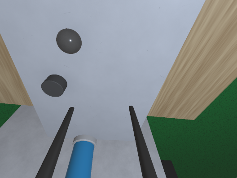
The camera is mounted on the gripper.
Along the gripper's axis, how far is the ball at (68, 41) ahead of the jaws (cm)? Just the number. 8.1
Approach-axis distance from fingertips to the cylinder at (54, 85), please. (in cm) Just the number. 9.3
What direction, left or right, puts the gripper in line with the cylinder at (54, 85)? left
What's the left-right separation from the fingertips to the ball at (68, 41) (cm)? left: 5.0
